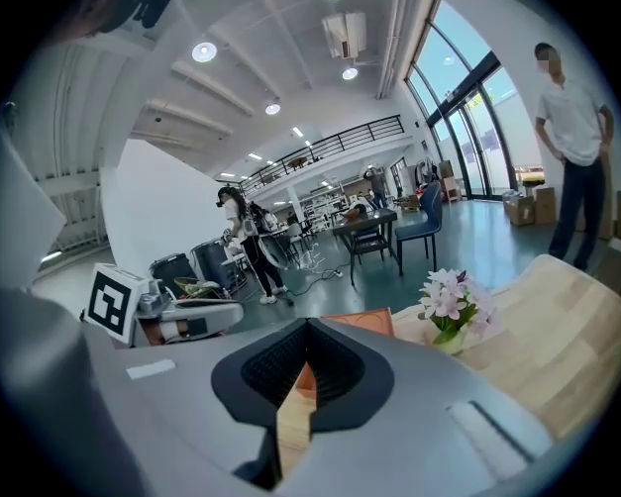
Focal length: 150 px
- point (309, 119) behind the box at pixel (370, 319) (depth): 459 cm
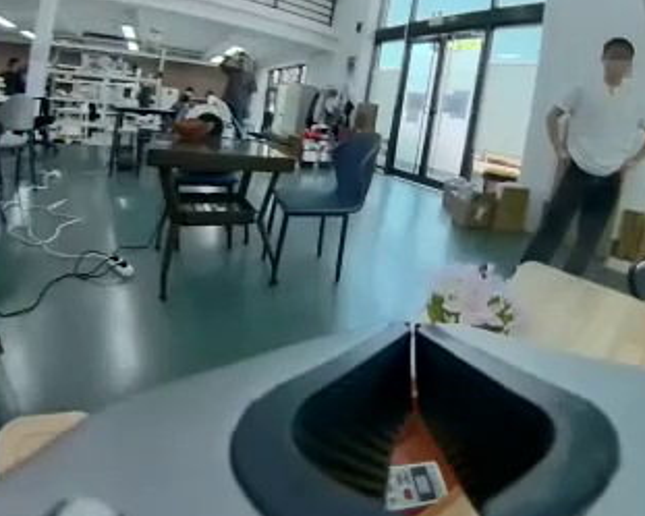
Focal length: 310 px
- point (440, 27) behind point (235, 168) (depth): 207 cm
